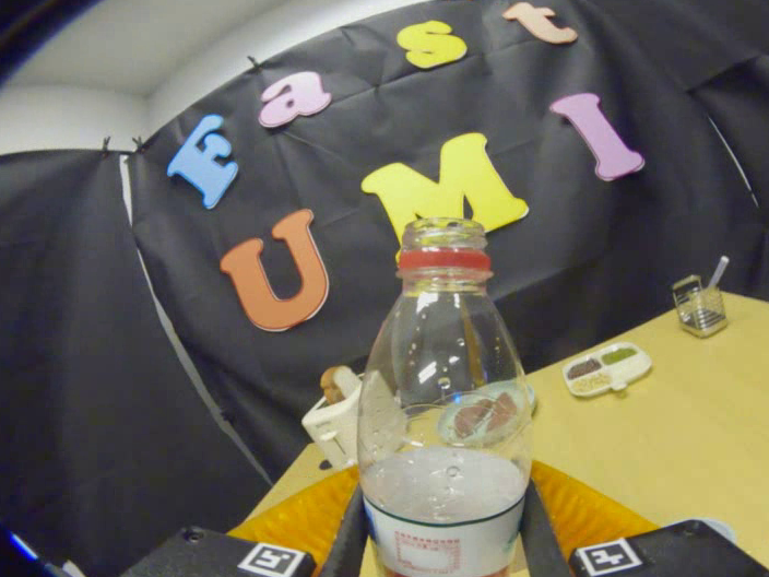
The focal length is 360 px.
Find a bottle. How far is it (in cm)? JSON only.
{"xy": [446, 397], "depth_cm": 9.7}
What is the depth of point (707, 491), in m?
0.248
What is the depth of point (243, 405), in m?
0.922
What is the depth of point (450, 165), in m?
0.793
